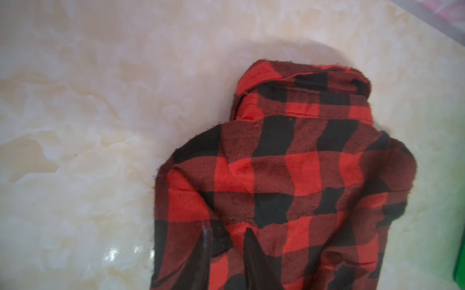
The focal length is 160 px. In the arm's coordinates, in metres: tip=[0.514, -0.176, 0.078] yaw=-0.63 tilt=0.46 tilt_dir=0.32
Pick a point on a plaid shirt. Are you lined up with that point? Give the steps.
Plaid shirt: at (296, 172)
Where the gripper would land: (210, 202)
Gap right in the picture ~ 0.089 m
Gap up in the picture ~ 0.017 m
Picture right, in the arm's axes = (cos(yaw), sin(yaw)) = (cos(-0.63), sin(-0.63)) = (0.808, -0.589)
Picture up, in the arm's axes = (-sin(yaw), cos(yaw)) = (0.589, 0.808)
Move = gap right * picture right + gap up * picture up = 0.089 * (0.808, -0.589) + 0.017 * (0.589, 0.808) = (0.082, -0.039) m
Target = tip + move = (0.514, -0.176) + (0.082, -0.039) = (0.596, -0.215) m
Distance to move = sqrt(0.082**2 + (-0.039)**2) = 0.091 m
Lined up (within 0.02 m)? 0.091 >= 0.02, so no
